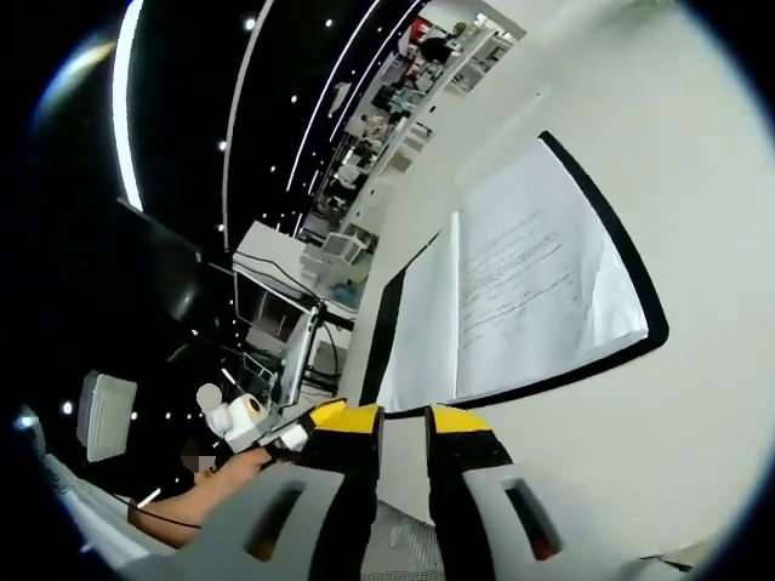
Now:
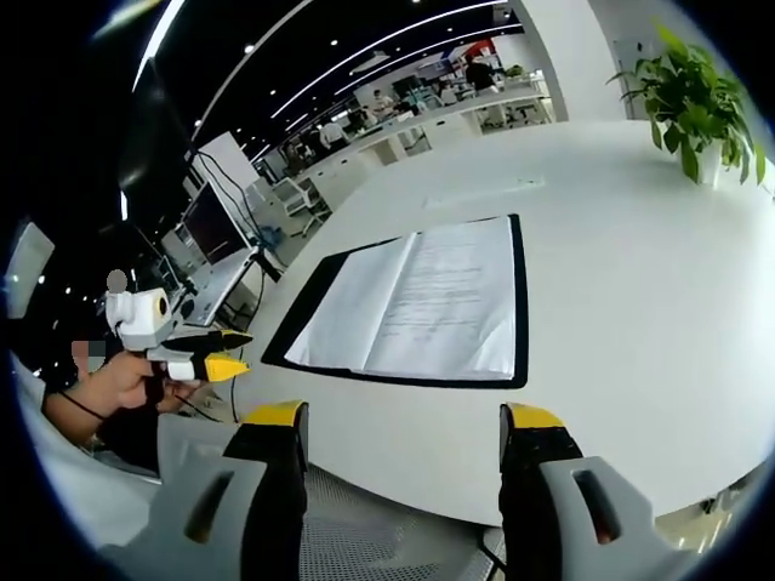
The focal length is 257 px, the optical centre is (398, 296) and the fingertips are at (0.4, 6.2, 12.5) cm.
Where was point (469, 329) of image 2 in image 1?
[566, 289]
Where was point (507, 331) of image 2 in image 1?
[615, 268]
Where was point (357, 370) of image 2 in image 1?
[449, 401]
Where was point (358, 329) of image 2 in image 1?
[437, 349]
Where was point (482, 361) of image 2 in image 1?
[601, 328]
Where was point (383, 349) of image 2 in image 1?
[472, 363]
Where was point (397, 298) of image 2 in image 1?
[466, 294]
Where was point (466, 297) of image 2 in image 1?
[543, 251]
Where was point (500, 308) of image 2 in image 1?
[590, 242]
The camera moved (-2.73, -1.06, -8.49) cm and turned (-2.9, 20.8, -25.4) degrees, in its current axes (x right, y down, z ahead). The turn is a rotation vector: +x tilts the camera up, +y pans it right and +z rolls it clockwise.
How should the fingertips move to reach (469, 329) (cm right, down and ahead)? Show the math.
Match in image 1: (566, 289)
Lens distortion: too large to triangulate
Depth ≈ 28.8 cm
Right of the camera ≈ 8.3 cm
Down from the camera ≈ 3.8 cm
Offset = (right, down, depth) - fingertips = (8.3, 3.8, 28.8) - (0.4, 6.2, 12.5) = (7.9, -2.4, 16.3) cm
Between the fingers? no
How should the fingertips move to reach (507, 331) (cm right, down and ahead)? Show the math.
Match in image 1: (615, 268)
Lens distortion: too large to triangulate
Depth ≈ 26.2 cm
Right of the camera ≈ 12.0 cm
Down from the camera ≈ 3.8 cm
Offset = (right, down, depth) - fingertips = (12.0, 3.8, 26.2) - (0.4, 6.2, 12.5) = (11.6, -2.4, 13.7) cm
Between the fingers? no
